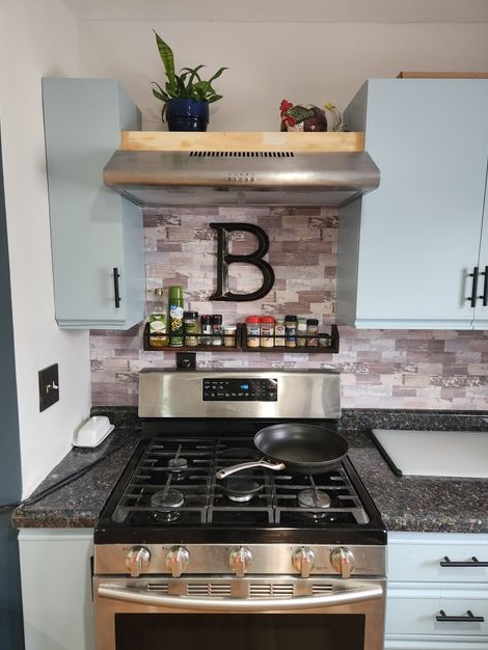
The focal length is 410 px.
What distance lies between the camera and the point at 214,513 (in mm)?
1173

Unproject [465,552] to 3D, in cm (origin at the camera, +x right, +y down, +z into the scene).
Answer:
(64, 66, 118)

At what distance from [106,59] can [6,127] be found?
2.38ft

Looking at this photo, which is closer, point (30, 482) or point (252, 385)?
point (30, 482)

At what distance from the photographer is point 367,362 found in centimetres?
175

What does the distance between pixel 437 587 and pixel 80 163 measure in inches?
67.0

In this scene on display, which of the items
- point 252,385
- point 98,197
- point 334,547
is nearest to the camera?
point 334,547

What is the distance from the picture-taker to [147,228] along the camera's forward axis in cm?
169

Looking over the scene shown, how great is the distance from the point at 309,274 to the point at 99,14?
1.29 m

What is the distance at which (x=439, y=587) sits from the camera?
3.93ft

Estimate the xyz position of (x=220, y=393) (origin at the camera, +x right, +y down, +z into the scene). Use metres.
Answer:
(-0.09, 0.28, 1.66)

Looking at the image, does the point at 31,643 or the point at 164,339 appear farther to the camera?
the point at 164,339

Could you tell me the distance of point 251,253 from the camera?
169 centimetres

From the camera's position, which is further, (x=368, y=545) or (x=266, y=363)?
(x=266, y=363)

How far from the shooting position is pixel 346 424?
1.75 meters

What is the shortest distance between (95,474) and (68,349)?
0.46m

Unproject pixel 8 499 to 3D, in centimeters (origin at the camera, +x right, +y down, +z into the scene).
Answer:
(-68, 51, 119)

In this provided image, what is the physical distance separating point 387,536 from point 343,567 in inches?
6.9

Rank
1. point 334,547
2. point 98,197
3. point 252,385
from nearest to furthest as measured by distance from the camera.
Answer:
point 334,547 → point 98,197 → point 252,385

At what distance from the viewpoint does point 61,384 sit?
146 cm

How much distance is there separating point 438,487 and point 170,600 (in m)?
0.88

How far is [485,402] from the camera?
176 cm

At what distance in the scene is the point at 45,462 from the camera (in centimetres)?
134
